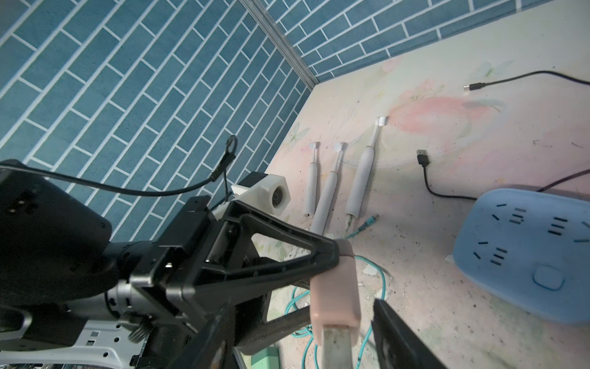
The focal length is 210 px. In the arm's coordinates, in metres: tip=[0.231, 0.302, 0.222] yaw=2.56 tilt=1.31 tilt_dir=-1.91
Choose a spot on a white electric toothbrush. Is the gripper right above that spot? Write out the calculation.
White electric toothbrush: pixel (365, 163)
Spot straight below the gripper: (318, 316)
Offset right in the image ≈ -0.006 m (measured in the arm's xy plane; from this camera angle, the point appears right of the landing spot)
Offset up in the image ≈ 0.273 m
Image right, in the arm's axes = (cos(yaw), sin(yaw)) = (cos(2.56), sin(2.56)) = (-0.836, 0.549)
Image up, in the arm's axes = (-sin(yaw), cos(yaw)) = (-0.549, -0.836)
Move = offset right * image right + offset up * image up = -0.006 * (-0.836, 0.549) + 0.273 * (-0.549, -0.836) = (-0.145, -0.232) m
Target = tip + move = (0.231, 0.302) + (-0.145, -0.232) = (0.086, 0.070) m
Length of the move = sqrt((-0.145)^2 + (-0.232)^2) = 0.274 m
Lined up (within 0.02 m)? 0.274 >= 0.02, so no
